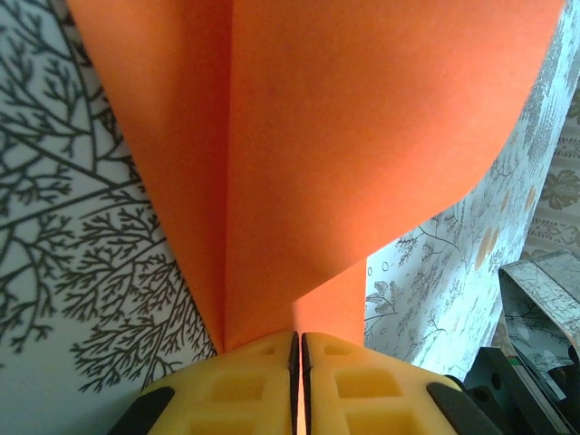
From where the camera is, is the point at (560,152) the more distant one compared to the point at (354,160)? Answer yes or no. yes
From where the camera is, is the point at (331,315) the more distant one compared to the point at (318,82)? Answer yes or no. yes
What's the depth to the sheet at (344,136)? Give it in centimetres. Approximately 6.4 cm.
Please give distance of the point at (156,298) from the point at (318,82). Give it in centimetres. approx 4.7 cm
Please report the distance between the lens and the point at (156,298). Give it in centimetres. Roughly 6.1 cm.
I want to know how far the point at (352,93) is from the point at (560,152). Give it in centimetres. About 69.5 cm, straight-line.
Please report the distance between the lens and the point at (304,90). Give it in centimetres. Somewhere near 6.1 cm.
